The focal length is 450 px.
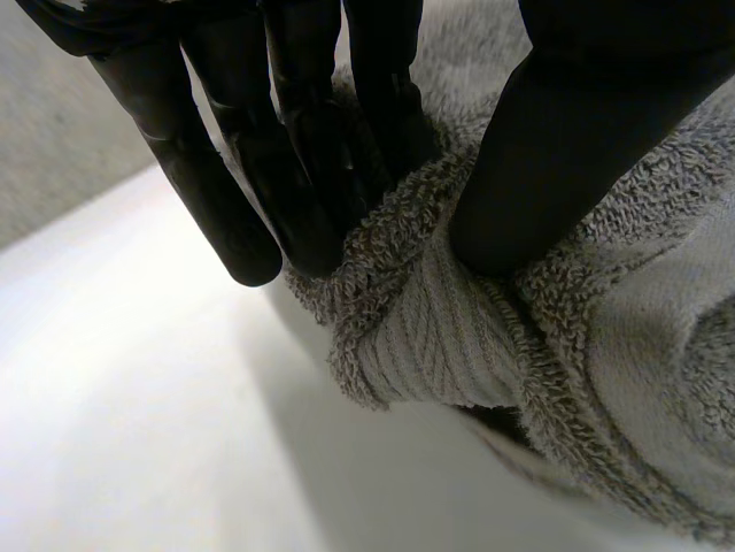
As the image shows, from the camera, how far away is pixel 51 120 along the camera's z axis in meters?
0.55

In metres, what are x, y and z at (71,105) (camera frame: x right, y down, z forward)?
(-0.367, -0.216, 0.552)

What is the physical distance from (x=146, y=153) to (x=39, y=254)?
18.8 centimetres

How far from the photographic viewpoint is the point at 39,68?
523 millimetres

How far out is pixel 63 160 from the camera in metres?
0.57

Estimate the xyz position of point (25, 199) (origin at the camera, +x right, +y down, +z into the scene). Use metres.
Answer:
(-0.437, -0.102, 0.570)

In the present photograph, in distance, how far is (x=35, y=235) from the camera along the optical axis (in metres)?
0.57

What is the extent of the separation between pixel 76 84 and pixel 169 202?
21.6 centimetres

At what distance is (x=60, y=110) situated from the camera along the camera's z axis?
1.800 ft

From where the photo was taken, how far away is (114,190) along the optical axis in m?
0.59

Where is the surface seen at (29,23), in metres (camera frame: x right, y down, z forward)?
(-0.382, -0.289, 0.505)

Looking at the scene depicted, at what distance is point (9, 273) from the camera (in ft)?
1.66

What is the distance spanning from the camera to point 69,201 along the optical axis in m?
0.59

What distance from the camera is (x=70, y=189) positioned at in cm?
58.8
